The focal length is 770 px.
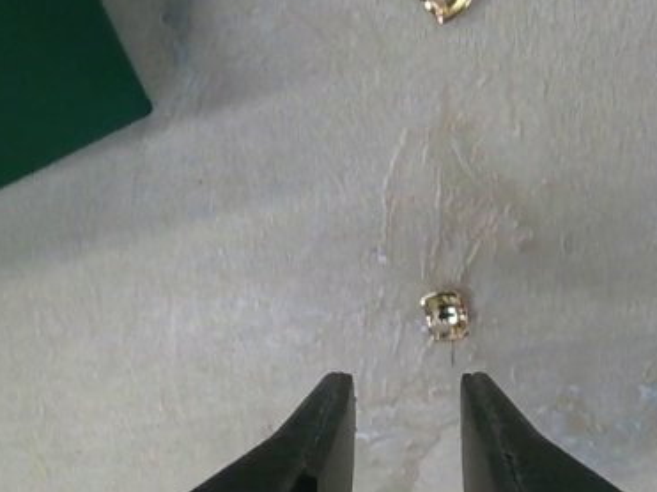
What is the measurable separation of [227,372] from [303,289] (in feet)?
0.10

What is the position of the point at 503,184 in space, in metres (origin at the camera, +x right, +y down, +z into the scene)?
(0.037, -0.013, 0.161)

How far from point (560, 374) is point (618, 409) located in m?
0.02

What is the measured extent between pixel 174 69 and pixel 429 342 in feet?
0.27

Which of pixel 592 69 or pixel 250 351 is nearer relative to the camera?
pixel 592 69

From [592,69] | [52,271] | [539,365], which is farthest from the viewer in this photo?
[52,271]

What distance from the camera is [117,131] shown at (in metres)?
0.18

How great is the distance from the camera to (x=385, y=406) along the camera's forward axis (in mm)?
187

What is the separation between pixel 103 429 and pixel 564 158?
0.14 metres

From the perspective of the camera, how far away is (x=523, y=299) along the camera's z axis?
0.555 feet

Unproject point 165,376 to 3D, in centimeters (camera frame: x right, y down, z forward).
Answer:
(-4.1, 3.3, 19.8)

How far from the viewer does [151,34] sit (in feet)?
0.55

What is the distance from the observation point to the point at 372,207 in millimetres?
170

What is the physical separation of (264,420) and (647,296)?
9.9cm

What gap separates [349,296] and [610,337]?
0.06m

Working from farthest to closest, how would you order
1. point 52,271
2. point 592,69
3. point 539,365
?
point 52,271 → point 539,365 → point 592,69

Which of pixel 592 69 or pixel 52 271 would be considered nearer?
pixel 592 69

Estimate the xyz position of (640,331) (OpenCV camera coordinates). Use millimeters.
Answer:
(70, 19, 165)

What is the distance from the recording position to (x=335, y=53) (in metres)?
0.16

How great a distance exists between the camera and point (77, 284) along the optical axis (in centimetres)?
19.4

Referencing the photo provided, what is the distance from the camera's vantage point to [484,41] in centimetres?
15.2

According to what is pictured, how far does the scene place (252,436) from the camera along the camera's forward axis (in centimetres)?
19.9

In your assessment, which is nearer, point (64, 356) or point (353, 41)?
point (353, 41)
